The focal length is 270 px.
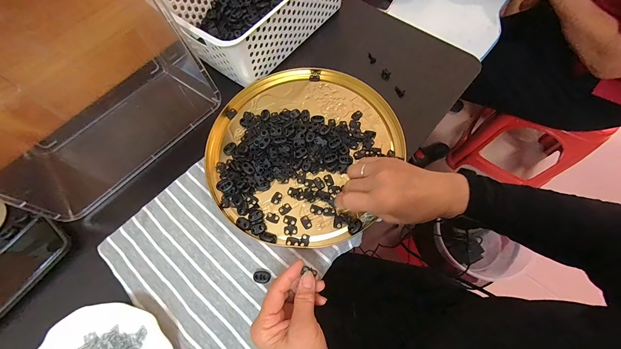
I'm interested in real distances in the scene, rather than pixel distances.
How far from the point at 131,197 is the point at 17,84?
22.7cm

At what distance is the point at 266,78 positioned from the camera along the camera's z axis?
0.47 metres

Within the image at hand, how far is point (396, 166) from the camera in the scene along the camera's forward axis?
310mm

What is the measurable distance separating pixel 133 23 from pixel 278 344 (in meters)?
0.52

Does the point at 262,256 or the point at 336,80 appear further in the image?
the point at 336,80

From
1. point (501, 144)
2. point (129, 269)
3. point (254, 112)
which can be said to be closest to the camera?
point (129, 269)

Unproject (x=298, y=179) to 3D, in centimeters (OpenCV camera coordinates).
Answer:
(-1.8, 0.7, 39.8)

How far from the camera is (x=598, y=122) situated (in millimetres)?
694

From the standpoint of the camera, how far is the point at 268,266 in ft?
1.16

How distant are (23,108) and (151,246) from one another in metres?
0.31

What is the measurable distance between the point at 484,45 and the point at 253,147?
606 mm

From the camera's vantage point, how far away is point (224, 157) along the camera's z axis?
419 mm

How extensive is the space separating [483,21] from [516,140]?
2.748ft

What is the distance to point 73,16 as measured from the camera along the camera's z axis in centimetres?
40.0

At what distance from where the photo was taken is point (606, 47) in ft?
1.71

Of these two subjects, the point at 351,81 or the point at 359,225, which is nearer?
the point at 359,225

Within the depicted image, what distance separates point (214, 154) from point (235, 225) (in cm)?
12.1

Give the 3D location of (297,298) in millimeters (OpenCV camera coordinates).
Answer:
(-14, 133, 287)

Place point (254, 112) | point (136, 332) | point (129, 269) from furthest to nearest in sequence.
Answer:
point (254, 112)
point (129, 269)
point (136, 332)

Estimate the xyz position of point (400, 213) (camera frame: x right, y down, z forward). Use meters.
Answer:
(0.099, 0.043, 0.295)

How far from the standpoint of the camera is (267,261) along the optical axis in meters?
0.36

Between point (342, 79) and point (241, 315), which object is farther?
point (342, 79)

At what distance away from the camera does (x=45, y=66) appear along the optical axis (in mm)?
413
